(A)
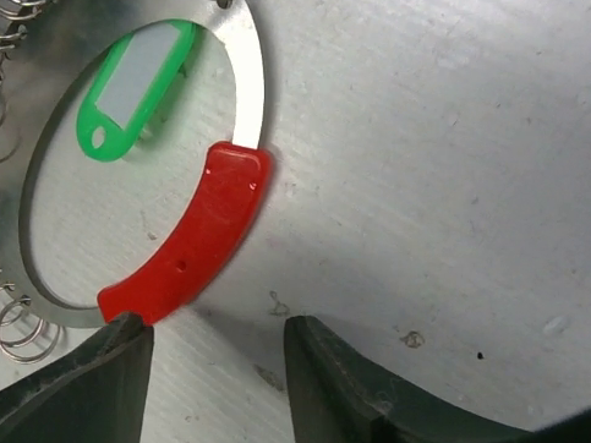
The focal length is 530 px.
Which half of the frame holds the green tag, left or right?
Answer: Left.
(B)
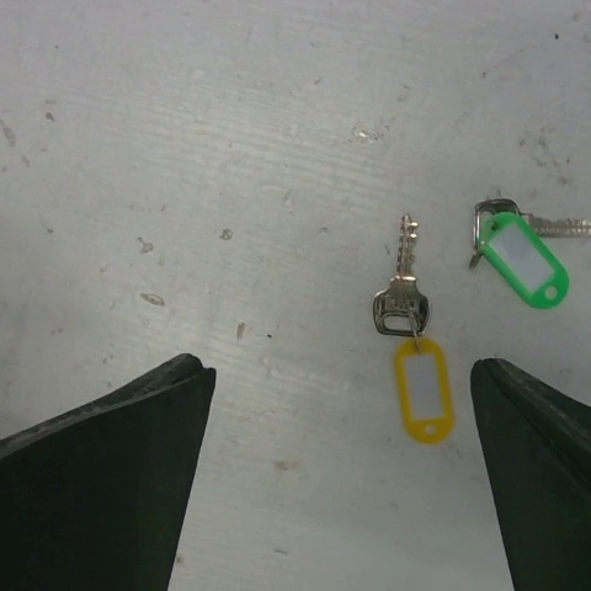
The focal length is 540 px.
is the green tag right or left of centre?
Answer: Right.
